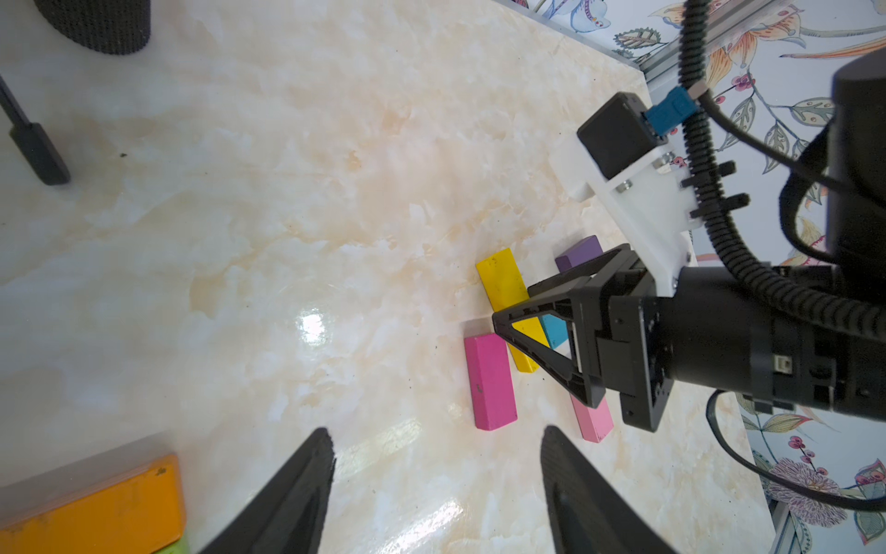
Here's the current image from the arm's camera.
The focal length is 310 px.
Input: How far laterally do the gripper fingers have to travel to be aligned with the orange block at (x=127, y=518)? Tell me briefly.
Output: From here, 11.9cm to the left.
Input: The long yellow-green block at (x=499, y=273) within 30cm of the fingers' ends?
Output: yes
Input: you're the gripper. is the pink block at (x=493, y=399) less than 9.3cm from your fingertips?
Output: no
